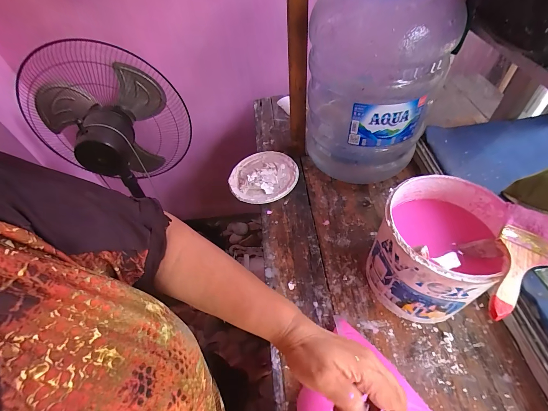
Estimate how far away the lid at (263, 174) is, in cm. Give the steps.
Endpoints: (228, 177), (299, 177)
Physical size ≈ 18.1 cm
Size in the image = 299 - 228 = 71 px
Focal length ≈ 280 px
Distance from the camera = focal length * physical size / size in the image = 280 * 18.1 / 71 = 71.4 cm
